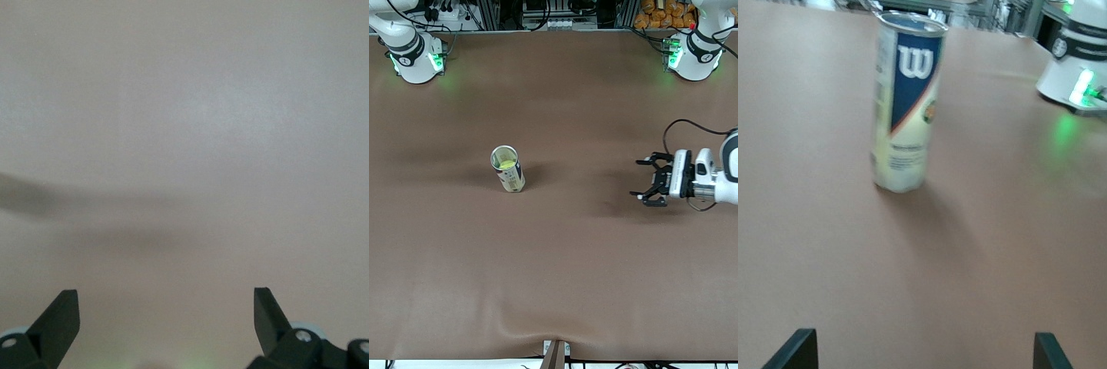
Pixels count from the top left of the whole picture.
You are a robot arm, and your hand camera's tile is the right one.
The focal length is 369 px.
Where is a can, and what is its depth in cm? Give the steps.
Location: (909, 105)
Edge pixels: (906, 191), (911, 14)
Apparent size = sqrt((911 - 906)^2 + (191 - 14)^2) = 177 px
Physical size: about 21.7 cm
Distance from the camera = focal length * physical size / apparent size = 369 * 21.7 / 177 = 45.2 cm
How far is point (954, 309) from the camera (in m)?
0.368
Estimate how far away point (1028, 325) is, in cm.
36.9
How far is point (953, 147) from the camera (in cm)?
63.9
